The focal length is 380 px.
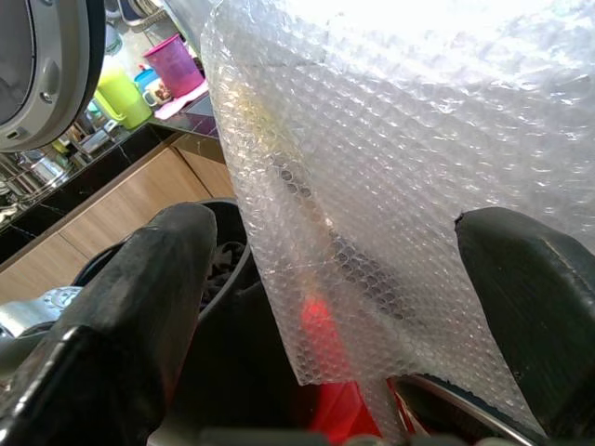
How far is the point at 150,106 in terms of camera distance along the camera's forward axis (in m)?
1.037

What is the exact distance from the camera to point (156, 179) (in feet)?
3.599

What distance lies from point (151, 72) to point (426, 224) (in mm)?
1063

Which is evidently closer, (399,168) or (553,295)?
(553,295)

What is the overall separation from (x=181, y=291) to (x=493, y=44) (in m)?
0.102

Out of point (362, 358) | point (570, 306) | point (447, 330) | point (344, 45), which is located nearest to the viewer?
point (570, 306)

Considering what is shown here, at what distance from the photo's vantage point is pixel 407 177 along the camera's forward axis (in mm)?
171

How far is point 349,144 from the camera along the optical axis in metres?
0.193

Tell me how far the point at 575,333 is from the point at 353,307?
25.4 centimetres

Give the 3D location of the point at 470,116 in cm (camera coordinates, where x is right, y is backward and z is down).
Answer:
(5.5, -11.9, -3.2)

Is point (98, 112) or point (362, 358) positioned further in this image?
point (98, 112)

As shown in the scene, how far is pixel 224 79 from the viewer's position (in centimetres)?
26.1

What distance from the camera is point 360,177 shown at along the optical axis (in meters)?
0.201

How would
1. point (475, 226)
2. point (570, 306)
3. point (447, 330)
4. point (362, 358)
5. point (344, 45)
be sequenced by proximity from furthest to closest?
point (362, 358), point (447, 330), point (344, 45), point (475, 226), point (570, 306)

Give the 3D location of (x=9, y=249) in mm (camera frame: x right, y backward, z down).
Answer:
(-750, -971, 82)

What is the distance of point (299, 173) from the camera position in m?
0.260

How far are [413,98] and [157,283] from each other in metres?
0.112

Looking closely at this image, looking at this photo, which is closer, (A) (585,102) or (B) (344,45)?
(A) (585,102)

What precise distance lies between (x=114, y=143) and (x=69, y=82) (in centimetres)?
76.9

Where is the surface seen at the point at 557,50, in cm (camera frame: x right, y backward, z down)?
(6.3, -9.1, -4.1)

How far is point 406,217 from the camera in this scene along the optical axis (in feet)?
0.611

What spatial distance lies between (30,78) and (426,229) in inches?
13.64

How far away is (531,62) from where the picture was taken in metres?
0.096
